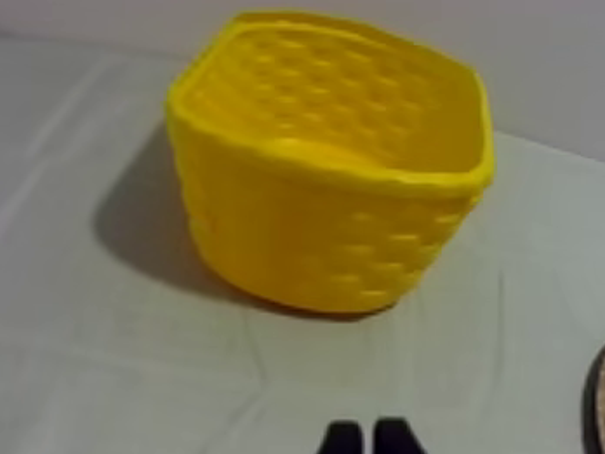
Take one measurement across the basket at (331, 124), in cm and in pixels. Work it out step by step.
Physical size ≈ 17.4 cm
Edges: (167, 104), (462, 218)
Size in the image = √((462 - 167)² + (218 - 104)²) = 316 px
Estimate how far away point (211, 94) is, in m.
0.43
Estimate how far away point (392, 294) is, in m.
0.41
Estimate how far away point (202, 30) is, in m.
0.64
